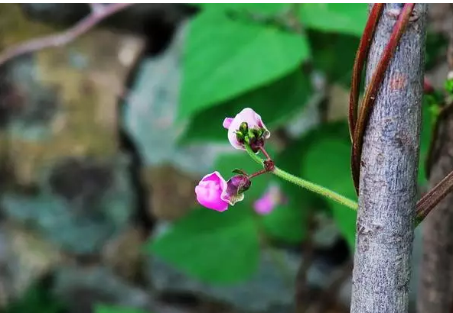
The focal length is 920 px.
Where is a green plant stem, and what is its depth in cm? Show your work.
Location: (305, 183)
Endpoints: (246, 150), (356, 208)
Size in the image = √((356 − 246)² + (208 − 150)²) = 124 px
Actual size ≈ 3.8 cm
Distance = focal length × actual size / size in the image = 920 × 3.8 / 124 = 28.2 cm
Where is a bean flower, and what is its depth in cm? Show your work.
Location: (221, 191)
Endpoints: (197, 195), (249, 185)
Size in the image = √((249 − 197)² + (195 − 185)²) = 53 px
Actual size ≈ 1.6 cm
Distance = focal length × actual size / size in the image = 920 × 1.6 / 53 = 27.8 cm
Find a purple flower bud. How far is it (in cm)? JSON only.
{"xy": [236, 188], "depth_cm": 28.5}
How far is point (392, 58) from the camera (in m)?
0.27
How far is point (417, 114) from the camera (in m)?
0.28
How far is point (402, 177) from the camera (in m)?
0.28
